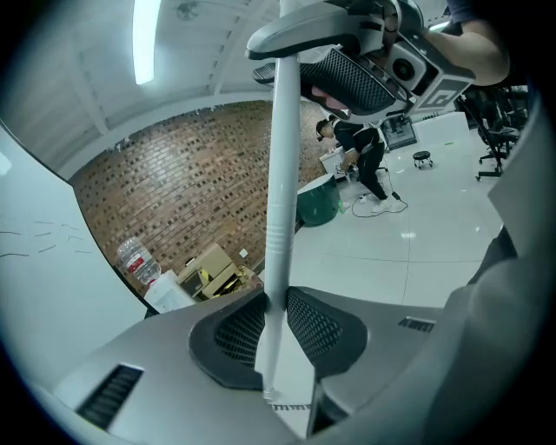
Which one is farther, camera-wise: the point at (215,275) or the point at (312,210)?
The point at (312,210).
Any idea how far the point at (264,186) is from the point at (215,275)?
4.6 feet.
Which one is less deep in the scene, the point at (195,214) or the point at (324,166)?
The point at (195,214).
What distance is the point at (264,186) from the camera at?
6.5 feet.
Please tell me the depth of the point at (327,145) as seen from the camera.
10.7 feet.
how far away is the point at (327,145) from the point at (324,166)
2.8 feet.
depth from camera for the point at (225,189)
5.4 feet.
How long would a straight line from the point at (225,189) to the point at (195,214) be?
1.6 feet.
